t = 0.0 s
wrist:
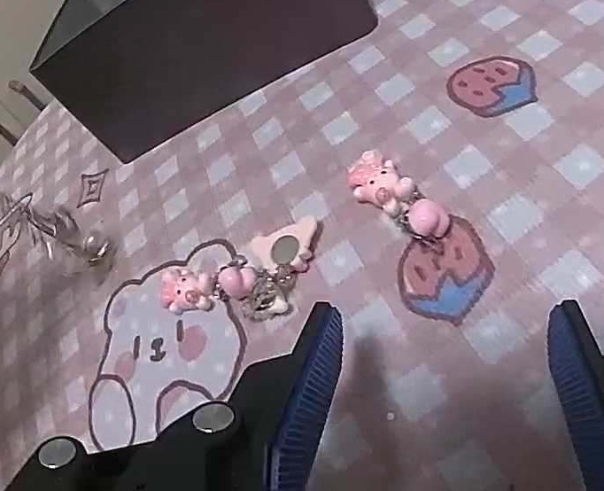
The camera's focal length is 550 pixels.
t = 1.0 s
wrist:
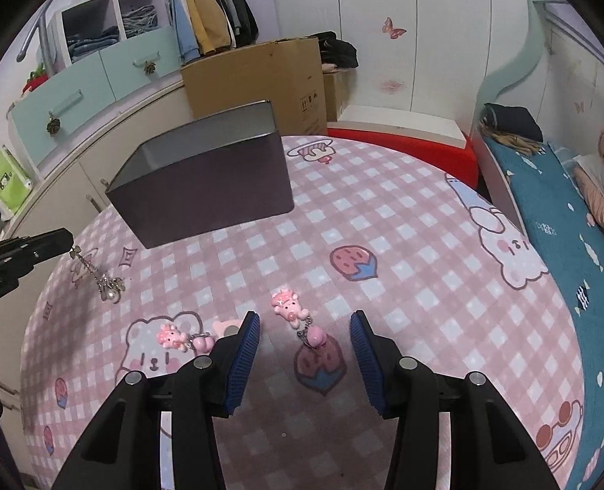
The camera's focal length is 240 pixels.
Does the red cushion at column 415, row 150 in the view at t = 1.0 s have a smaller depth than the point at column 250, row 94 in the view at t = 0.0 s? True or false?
False

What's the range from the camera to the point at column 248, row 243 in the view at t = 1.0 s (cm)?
17.6 cm

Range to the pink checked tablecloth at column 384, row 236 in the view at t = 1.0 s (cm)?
16.3 cm

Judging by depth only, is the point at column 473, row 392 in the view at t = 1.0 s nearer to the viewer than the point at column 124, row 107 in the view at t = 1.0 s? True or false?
True

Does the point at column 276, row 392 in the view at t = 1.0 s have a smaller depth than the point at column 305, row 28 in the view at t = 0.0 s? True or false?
True

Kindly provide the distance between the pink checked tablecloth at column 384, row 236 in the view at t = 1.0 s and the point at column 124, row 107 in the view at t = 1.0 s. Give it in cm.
98.5 cm

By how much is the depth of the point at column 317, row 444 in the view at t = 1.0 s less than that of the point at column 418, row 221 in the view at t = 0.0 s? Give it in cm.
5.9 cm

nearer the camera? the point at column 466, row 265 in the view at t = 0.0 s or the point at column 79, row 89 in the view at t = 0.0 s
The point at column 466, row 265 in the view at t = 0.0 s

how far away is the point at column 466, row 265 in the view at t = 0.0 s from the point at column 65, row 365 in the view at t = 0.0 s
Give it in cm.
17.0 cm

